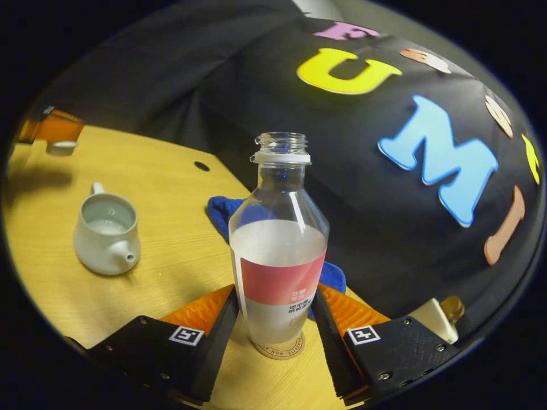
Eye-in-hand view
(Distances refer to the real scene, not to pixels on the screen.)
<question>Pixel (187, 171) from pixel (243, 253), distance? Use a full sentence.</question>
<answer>The estimated distance from pixel (243, 253) to pixel (187, 171) is 0.504 m.</answer>
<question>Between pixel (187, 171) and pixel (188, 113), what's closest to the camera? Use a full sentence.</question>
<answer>Comparing pixel (187, 171) and pixel (188, 113), the smaller distance from the camera belongs to pixel (187, 171).</answer>
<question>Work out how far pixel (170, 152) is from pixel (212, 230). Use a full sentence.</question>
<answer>The 3D distance between pixel (170, 152) and pixel (212, 230) comes to 0.452 m.</answer>
